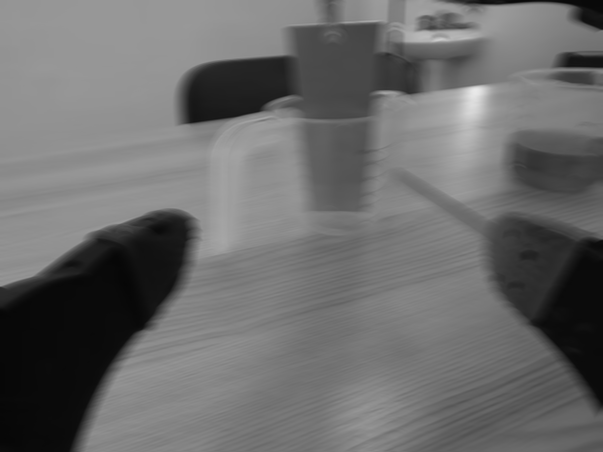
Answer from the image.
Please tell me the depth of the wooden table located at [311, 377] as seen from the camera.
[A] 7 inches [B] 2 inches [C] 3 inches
[A] 7 inches
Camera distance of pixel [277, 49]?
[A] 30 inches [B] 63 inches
[B] 63 inches
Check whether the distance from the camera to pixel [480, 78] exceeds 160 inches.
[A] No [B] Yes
[A] No
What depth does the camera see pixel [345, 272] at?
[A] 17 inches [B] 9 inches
[B] 9 inches
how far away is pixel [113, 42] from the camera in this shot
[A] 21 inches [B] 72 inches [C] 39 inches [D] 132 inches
[C] 39 inches
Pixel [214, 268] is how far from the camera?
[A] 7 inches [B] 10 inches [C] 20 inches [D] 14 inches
[B] 10 inches
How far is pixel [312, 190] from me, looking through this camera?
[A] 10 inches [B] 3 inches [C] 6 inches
[A] 10 inches
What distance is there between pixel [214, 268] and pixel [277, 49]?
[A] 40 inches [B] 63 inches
[B] 63 inches
